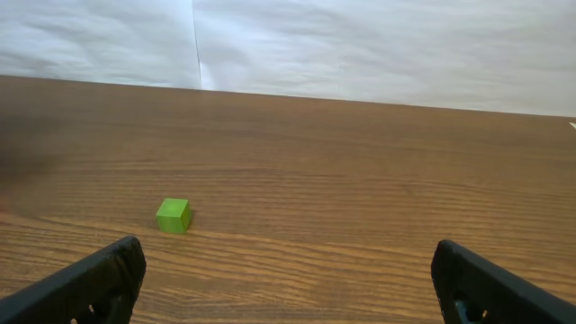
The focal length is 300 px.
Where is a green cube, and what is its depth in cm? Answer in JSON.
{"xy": [175, 212], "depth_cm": 31.3}
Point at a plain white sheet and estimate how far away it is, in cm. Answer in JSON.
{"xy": [103, 40], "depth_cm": 60.6}
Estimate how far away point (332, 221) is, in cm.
34.7
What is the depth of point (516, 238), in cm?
34.0
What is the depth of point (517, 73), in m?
0.58
